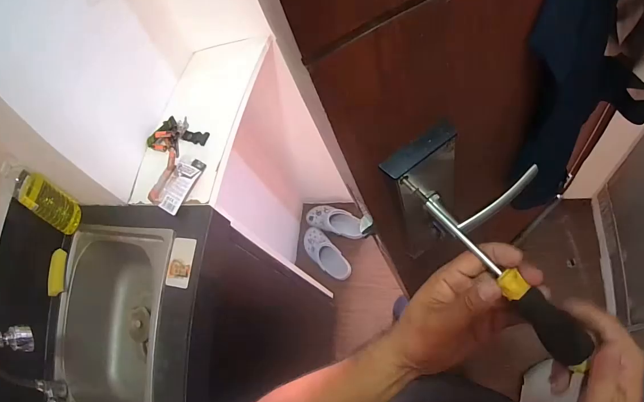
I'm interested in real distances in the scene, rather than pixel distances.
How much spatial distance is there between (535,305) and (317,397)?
21.4cm

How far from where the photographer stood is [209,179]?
1.990 feet

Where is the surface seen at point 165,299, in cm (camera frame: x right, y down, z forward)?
(-27.4, 16.2, 53.6)

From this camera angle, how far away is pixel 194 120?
700 mm

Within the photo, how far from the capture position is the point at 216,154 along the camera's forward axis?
628 mm

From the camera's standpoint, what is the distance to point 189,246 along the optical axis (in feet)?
1.84

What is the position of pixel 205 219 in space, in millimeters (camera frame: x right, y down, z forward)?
(-203, 31, 580)

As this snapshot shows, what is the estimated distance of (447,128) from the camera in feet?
0.92

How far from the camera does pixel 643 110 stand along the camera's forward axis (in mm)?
456

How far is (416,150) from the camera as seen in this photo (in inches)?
10.97

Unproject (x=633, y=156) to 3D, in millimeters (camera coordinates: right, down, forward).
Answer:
(1022, -152, 815)

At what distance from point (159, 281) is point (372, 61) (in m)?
0.53

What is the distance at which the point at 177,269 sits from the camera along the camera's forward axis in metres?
0.55

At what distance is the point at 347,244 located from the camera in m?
1.42

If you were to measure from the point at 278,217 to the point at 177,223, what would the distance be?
68.5 cm
